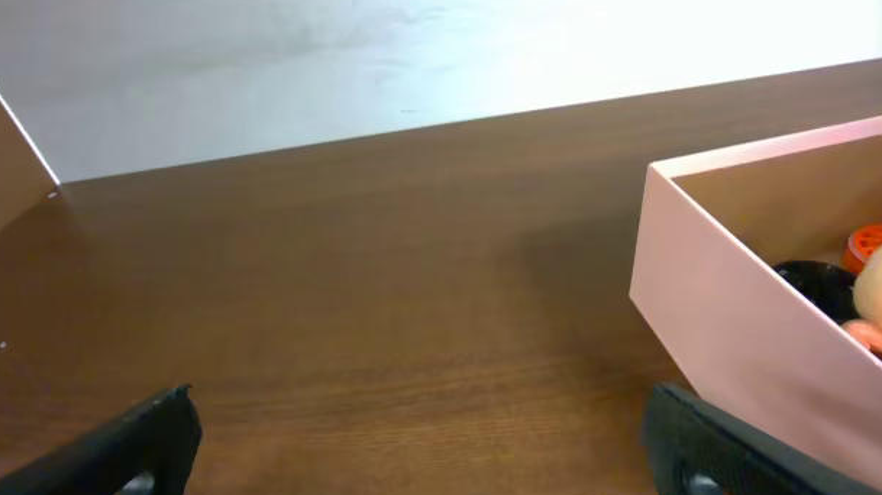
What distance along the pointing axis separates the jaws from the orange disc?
0.196 metres.
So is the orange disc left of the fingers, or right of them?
Right.
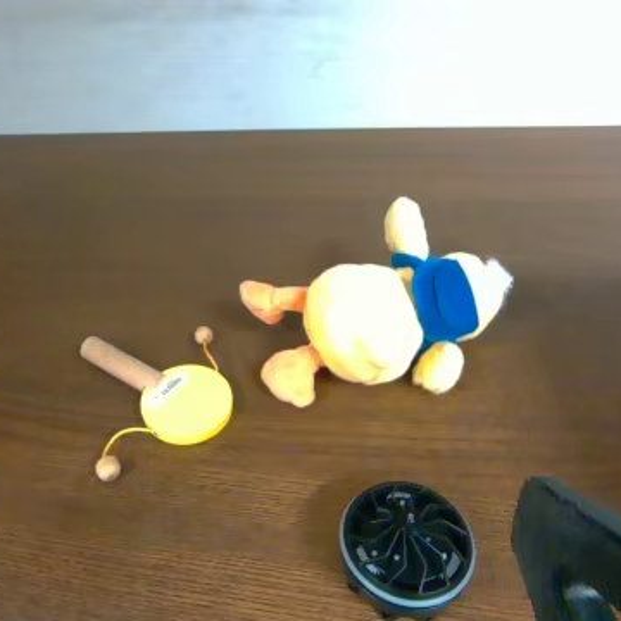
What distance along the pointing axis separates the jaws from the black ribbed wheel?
0.086 metres.
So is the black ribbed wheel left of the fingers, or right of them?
Right.
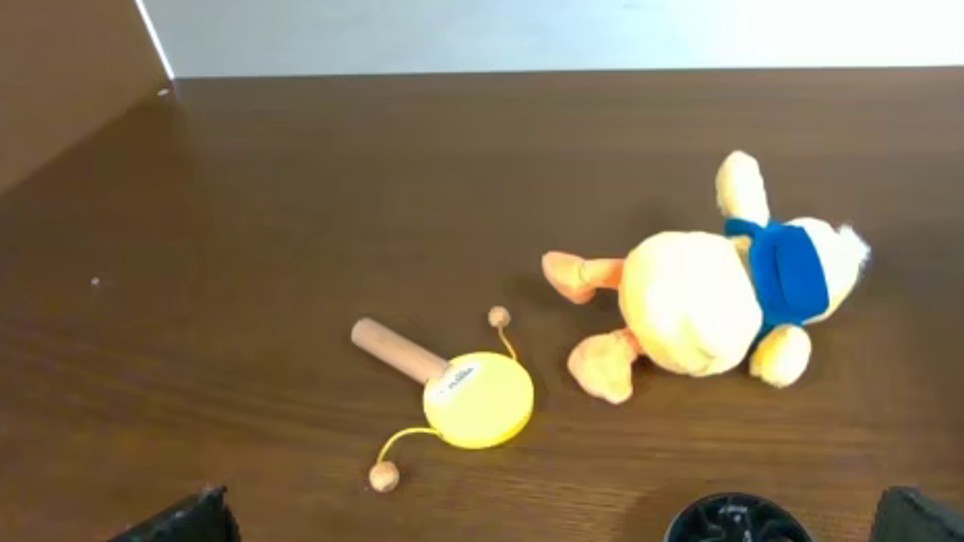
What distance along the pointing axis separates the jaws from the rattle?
0.187 metres.
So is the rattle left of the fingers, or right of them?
Left.
